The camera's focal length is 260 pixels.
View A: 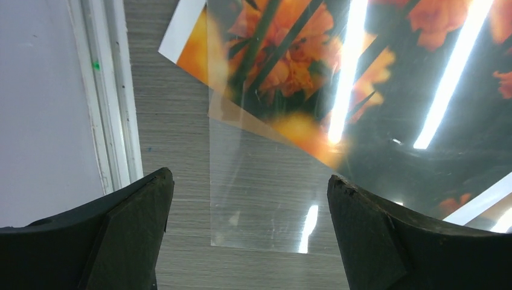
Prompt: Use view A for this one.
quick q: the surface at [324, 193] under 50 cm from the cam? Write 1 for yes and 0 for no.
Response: 1

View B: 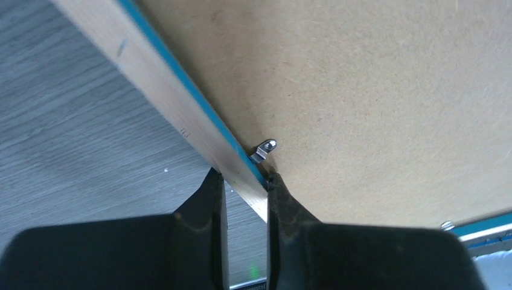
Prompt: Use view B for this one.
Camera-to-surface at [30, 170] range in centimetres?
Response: From where the picture was taken, the surface at [30, 170] is about 13.9 cm away.

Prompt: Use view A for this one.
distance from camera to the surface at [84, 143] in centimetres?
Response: Relative to the camera, the surface at [84, 143] sits at a depth of 23.7 cm.

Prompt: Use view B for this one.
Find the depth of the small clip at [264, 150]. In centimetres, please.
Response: The distance between the camera and the small clip at [264, 150] comes out to 14.7 cm.

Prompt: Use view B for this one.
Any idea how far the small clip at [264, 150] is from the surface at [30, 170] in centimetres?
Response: Measured in 3D, the distance from the small clip at [264, 150] to the surface at [30, 170] is 12.7 cm.

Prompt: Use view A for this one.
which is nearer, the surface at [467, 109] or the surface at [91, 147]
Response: Of the surface at [467, 109] and the surface at [91, 147], the camera is closer to the surface at [467, 109].

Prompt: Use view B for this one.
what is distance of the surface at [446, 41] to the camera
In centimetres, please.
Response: Relative to the camera, the surface at [446, 41] sits at a depth of 11.3 cm.

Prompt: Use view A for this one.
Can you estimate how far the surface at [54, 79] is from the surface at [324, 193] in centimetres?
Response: The straight-line distance between the surface at [324, 193] and the surface at [54, 79] is 25.4 cm.

